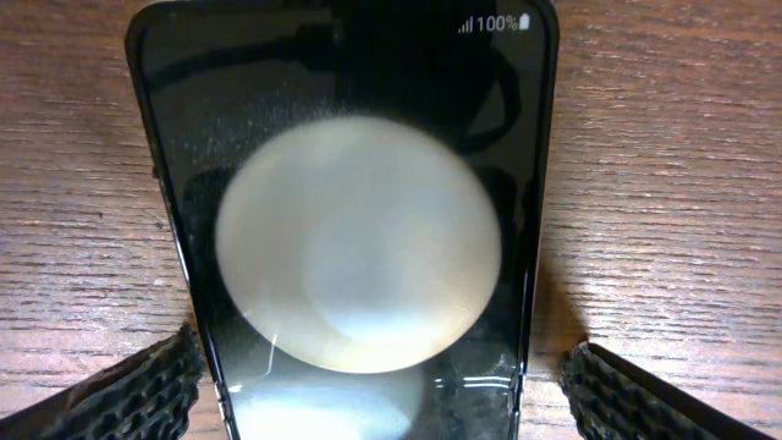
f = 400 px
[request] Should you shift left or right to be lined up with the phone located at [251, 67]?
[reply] left
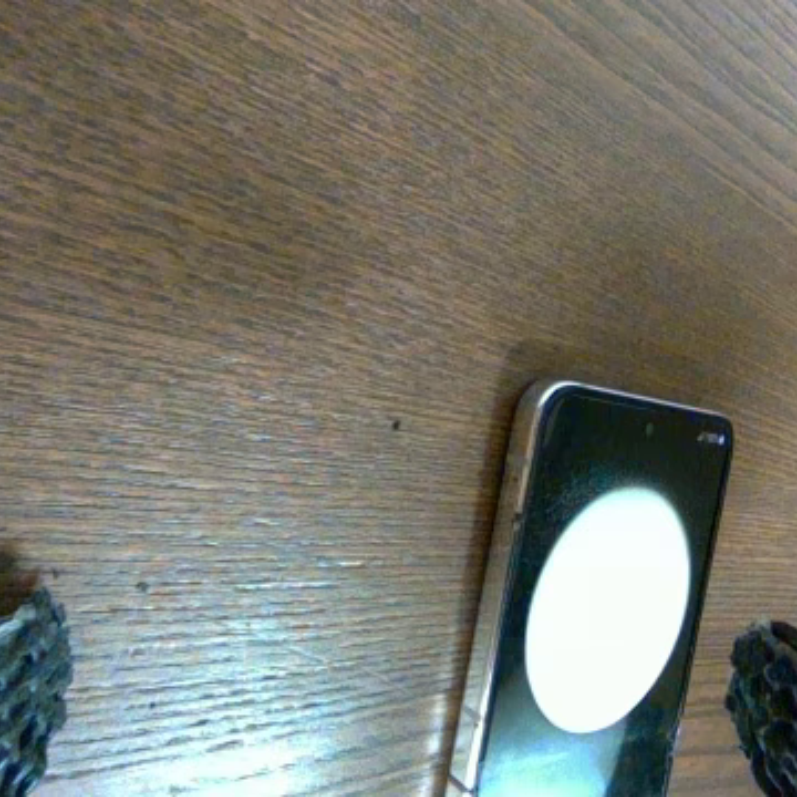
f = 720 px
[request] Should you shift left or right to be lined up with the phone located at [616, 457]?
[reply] right
